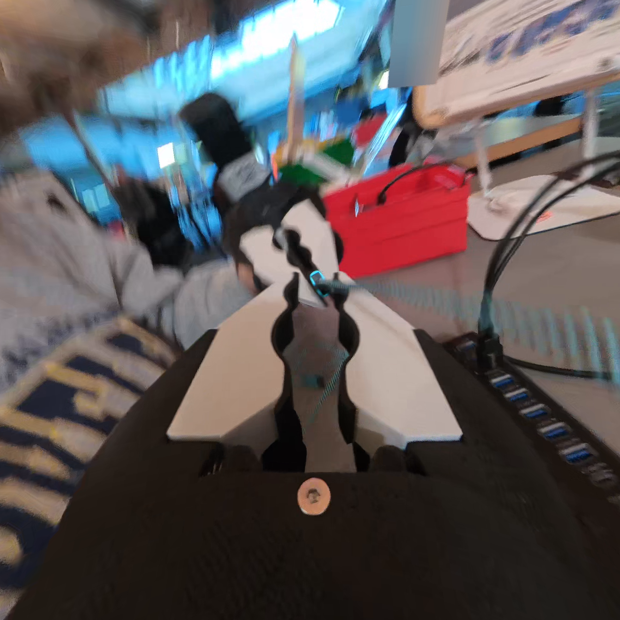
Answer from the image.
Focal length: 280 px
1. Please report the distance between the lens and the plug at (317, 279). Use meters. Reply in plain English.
The plug at (317, 279) sits 0.157 meters from the camera.
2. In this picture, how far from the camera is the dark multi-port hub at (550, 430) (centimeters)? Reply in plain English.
In this image, the depth of the dark multi-port hub at (550, 430) is roughly 16.3 centimeters.
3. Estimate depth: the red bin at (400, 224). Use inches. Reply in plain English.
The camera sees the red bin at (400, 224) at a depth of 14.6 inches.
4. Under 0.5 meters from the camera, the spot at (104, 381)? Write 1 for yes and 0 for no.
1
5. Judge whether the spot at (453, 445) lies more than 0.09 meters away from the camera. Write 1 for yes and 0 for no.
0
